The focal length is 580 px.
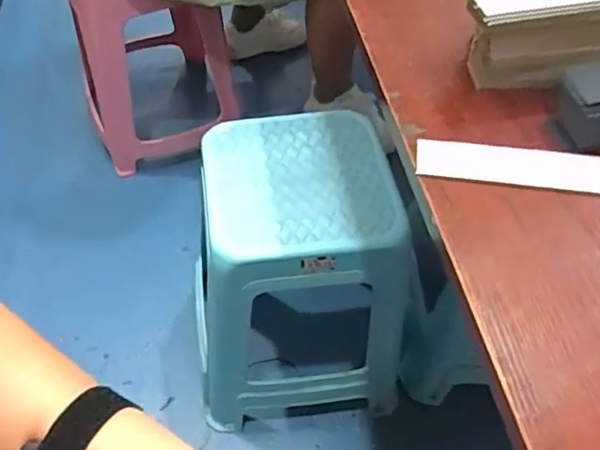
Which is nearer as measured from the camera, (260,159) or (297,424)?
(260,159)

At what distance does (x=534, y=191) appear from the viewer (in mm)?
381

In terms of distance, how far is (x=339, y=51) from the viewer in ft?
4.27

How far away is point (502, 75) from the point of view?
43.2 centimetres

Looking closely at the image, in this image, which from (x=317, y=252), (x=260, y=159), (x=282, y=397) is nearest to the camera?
(x=317, y=252)

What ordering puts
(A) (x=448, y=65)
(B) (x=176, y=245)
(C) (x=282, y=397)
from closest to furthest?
(A) (x=448, y=65) → (C) (x=282, y=397) → (B) (x=176, y=245)

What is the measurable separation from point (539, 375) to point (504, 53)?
219mm

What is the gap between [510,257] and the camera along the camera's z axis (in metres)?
0.35

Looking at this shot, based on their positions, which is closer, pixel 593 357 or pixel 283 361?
pixel 593 357

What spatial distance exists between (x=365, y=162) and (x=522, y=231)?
0.42m

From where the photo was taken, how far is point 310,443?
1007mm

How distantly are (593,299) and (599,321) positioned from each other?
1.4cm

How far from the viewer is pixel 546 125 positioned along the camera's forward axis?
421 millimetres

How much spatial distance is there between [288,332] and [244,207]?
0.50 metres

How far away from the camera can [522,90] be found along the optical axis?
0.44m

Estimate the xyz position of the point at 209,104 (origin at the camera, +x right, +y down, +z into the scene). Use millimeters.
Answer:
(-252, -332, 1562)

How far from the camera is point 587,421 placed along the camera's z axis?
29.1cm

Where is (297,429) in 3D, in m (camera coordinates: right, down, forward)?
(-0.009, 0.354, 1.016)

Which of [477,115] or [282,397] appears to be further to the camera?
[282,397]

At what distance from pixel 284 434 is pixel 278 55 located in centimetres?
105.8

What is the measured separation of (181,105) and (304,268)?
1021 millimetres

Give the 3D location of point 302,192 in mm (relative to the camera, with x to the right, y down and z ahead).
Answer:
(1, -42, 757)

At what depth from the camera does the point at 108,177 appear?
4.618ft
